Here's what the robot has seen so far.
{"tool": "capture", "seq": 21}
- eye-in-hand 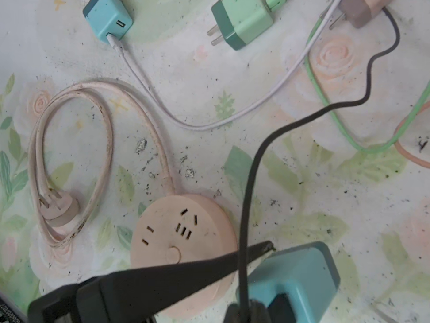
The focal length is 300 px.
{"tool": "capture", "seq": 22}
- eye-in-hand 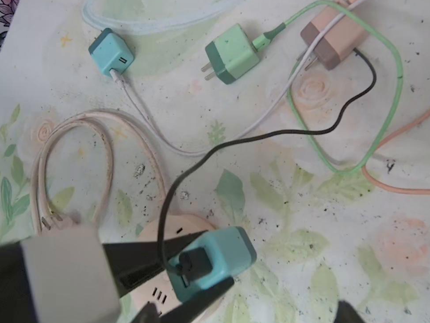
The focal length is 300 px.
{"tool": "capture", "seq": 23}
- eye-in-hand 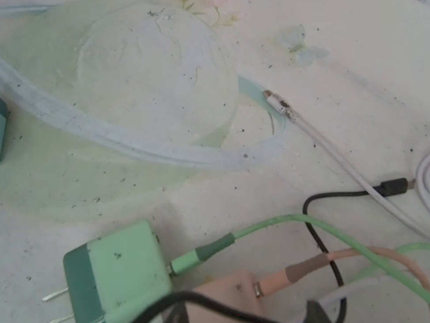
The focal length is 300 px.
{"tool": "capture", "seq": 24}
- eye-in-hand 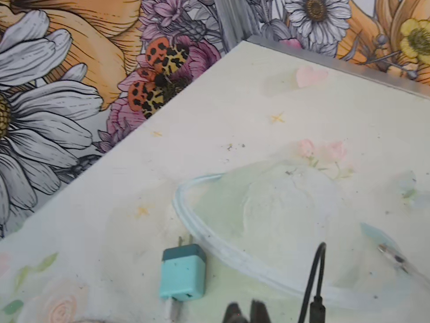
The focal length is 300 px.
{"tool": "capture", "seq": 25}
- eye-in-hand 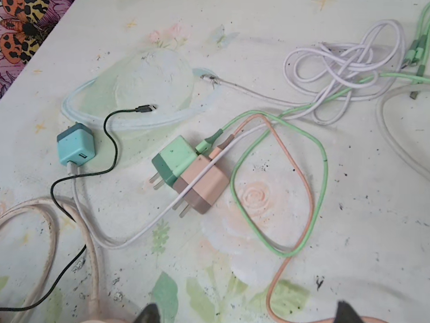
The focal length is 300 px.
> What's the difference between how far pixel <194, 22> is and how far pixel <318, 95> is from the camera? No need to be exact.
146 millimeters
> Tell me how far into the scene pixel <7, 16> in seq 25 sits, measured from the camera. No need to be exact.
614 millimeters
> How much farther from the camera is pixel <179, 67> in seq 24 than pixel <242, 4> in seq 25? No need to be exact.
153 millimeters
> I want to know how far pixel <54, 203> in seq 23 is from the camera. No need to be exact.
200 millimeters
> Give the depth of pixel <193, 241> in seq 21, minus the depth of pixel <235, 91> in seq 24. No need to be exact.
-222 millimeters
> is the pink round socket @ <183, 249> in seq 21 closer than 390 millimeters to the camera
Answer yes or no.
yes
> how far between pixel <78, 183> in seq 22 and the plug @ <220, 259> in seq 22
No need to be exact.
300 millimeters
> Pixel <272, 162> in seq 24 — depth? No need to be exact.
375 millimeters
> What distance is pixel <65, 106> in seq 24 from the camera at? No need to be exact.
500 millimeters
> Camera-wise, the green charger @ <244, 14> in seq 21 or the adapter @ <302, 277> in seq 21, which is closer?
the adapter
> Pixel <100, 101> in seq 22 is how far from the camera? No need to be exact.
415 millimeters
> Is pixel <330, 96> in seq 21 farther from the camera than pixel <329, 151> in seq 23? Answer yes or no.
yes
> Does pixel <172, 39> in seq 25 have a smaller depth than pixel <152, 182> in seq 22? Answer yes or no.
no
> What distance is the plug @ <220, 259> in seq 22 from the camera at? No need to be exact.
170 millimeters
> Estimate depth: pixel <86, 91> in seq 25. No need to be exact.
498 millimeters
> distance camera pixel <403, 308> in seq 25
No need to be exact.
223 millimeters
